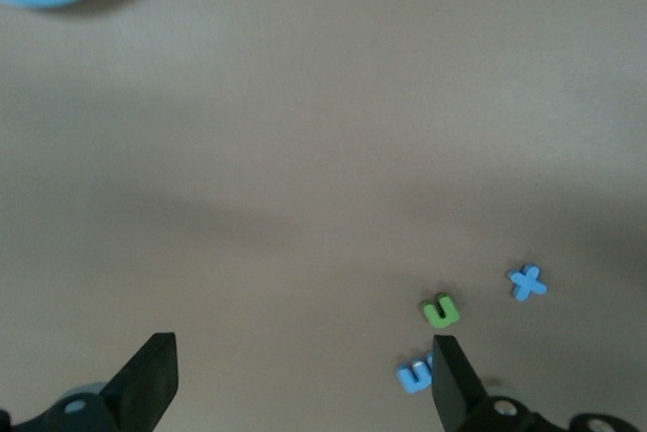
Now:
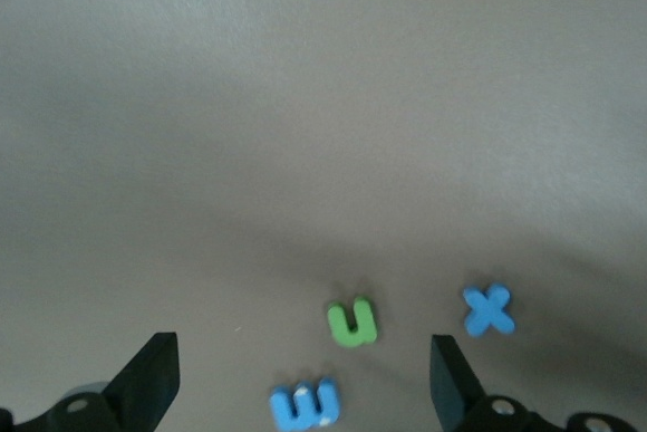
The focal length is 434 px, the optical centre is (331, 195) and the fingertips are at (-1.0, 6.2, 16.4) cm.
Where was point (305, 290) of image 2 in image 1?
[403, 298]
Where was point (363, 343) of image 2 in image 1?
[451, 323]
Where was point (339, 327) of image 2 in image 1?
[433, 317]
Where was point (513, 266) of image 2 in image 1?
[537, 248]
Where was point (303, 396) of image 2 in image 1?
[420, 366]
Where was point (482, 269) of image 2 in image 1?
[517, 256]
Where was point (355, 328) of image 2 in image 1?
[444, 315]
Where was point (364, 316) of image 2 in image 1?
[448, 306]
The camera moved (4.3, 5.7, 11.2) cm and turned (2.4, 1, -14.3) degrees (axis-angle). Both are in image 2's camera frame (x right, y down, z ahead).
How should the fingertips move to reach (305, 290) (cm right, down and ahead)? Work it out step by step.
Match in image 1: (403, 298)
Lens distortion: small
Corrected for the turn = (403, 298) rotated by (-2.4, -1, 14.3) degrees = (366, 331)
Parallax in x = 366 − 305 = 61 px
Pixels from centre = 366 − 331 = 35 px
Depth = (focal length × move right − pixels from centre × move ahead) ÷ parallax = (434 × 4.3 − 35 × 11.2) ÷ 61 = (1866.2 − 392) ÷ 61 = 1474.2 ÷ 61 = 24.2 cm
Right of the camera = (x − centre x) × depth ÷ focal length = (305 − 331) × 24.2 ÷ 434 = -1.4 cm
Down from the camera = (y − centre y) × depth ÷ focal length = (290 − 195) × 24.2 ÷ 434 = 5.3 cm
From the fingertips = (right, down, depth) − fingertips = (-1.4, 5.3, 24.2) − (-1.0, 6.2, 16.4) = (-0.4, -0.9, 7.8) cm
Between the fingers? no
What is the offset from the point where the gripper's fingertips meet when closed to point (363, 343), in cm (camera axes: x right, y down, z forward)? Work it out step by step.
Match in image 1: (451, 323)
Lens distortion: small
Corrected for the turn = (451, 323) rotated by (-2.4, -1, 14.3) degrees = (407, 367)
Parallax in x = 407 − 363 = 44 px
Pixels from centre = 407 − 331 = 76 px
Depth = (focal length × move right − pixels from centre × move ahead) ÷ parallax = (434 × 4.3 − 76 × 11.2) ÷ 44 = (1866.2 − 851.2) ÷ 44 = 1015 ÷ 44 = 23.1 cm
Right of the camera = (x − centre x) × depth ÷ focal length = (363 − 331) × 23.1 ÷ 434 = 1.7 cm
Down from the camera = (y − centre y) × depth ÷ focal length = (343 − 195) × 23.1 ÷ 434 = 7.9 cm
From the fingertips = (right, down, depth) − fingertips = (1.7, 7.9, 23.1) − (-1.0, 6.2, 16.4) = (2.7, 1.7, 6.7) cm
Between the fingers? no
